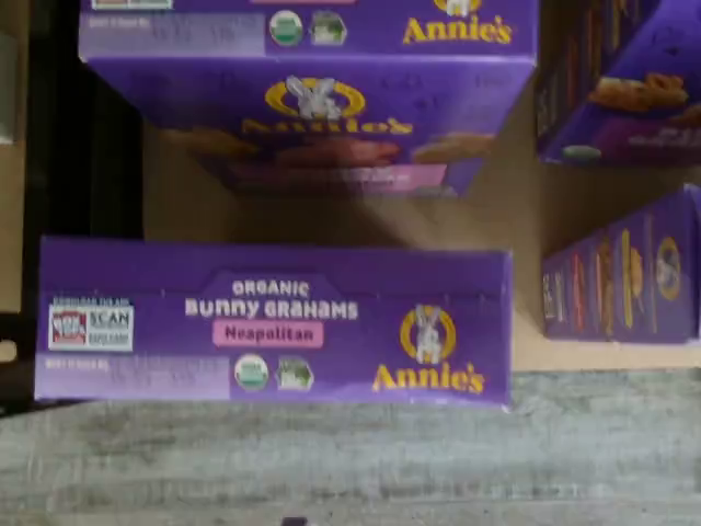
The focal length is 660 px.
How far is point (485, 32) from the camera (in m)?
0.195
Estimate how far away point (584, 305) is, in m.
0.298
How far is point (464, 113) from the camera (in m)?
0.240
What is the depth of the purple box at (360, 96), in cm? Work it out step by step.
Actual span ≈ 13.5 cm
Opposite edges: (126, 96), (516, 96)
Span in the image = 516 − 126 = 390 px
Depth = focal length × actual span / span in the image = 660 × 13.5 / 390 = 22.8 cm
